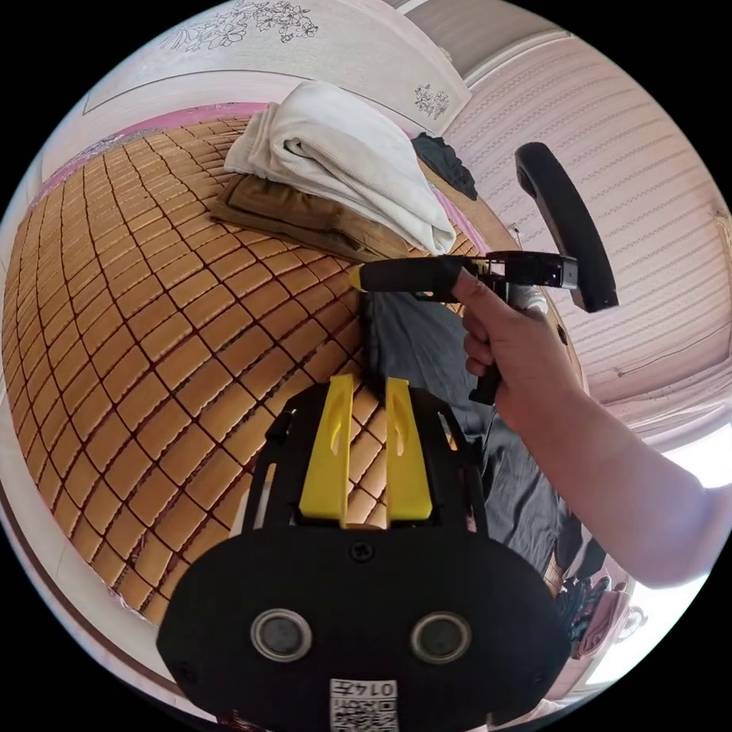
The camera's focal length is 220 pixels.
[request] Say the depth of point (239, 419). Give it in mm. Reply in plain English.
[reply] The range from the camera to point (239, 419) is 140 mm.
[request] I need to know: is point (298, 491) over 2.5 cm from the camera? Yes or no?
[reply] Yes.
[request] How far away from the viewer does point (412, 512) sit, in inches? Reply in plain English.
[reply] In camera coordinates, point (412, 512) has a depth of 2.3 in.
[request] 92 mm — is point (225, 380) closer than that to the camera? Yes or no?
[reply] No.
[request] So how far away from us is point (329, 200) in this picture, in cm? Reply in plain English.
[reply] Seen from the camera, point (329, 200) lies at a depth of 22.6 cm.
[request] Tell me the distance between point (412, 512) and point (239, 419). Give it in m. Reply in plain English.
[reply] The segment joining point (412, 512) and point (239, 419) has a length of 0.132 m.
